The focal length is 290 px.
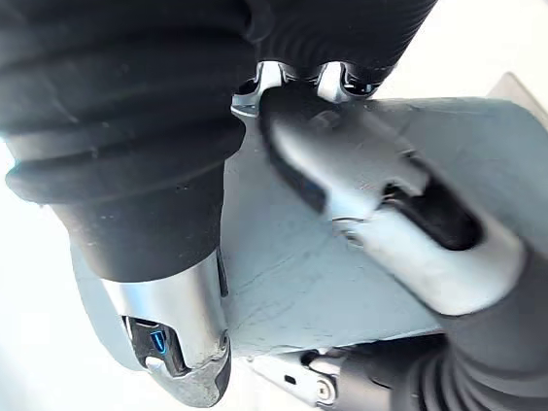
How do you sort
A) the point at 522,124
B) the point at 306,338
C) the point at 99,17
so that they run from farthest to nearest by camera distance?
the point at 522,124
the point at 306,338
the point at 99,17

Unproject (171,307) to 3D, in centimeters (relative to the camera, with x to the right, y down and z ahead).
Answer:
(-2.5, 2.5, 7.0)

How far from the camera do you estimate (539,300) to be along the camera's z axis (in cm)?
8.1

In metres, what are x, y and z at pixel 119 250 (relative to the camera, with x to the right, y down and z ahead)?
(-0.033, 0.010, 0.061)

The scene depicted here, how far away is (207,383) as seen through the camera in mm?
85

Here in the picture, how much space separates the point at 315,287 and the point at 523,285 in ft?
0.182

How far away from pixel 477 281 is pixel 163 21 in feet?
0.302

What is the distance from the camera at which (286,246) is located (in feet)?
0.288

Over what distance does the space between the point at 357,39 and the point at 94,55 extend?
0.056m

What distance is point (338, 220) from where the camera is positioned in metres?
0.079

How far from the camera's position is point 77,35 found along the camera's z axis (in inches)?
1.50

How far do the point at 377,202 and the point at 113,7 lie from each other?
2.55 inches

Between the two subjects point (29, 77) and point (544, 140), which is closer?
point (29, 77)

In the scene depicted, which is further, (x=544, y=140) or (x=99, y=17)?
(x=544, y=140)

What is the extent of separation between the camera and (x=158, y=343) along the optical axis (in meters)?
0.074

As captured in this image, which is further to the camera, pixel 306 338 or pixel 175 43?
pixel 306 338

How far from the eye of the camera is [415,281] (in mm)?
81

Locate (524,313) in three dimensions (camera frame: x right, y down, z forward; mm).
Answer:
(67, 29, 80)

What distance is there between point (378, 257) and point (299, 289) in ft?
0.083

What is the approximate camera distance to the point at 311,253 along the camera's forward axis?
3.53 inches

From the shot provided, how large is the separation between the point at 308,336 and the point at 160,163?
0.241 feet

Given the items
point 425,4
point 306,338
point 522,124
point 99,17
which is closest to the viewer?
point 99,17

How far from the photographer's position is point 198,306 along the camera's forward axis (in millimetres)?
72
